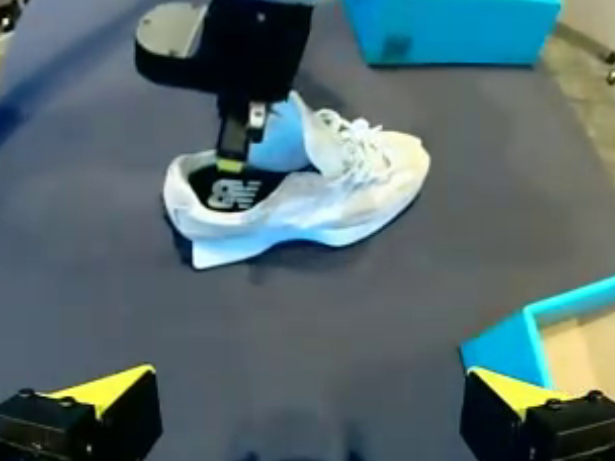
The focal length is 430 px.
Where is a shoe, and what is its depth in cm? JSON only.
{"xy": [328, 178], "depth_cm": 38.4}
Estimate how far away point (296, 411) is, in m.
0.38
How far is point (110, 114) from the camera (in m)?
0.54
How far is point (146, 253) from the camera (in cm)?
44.7
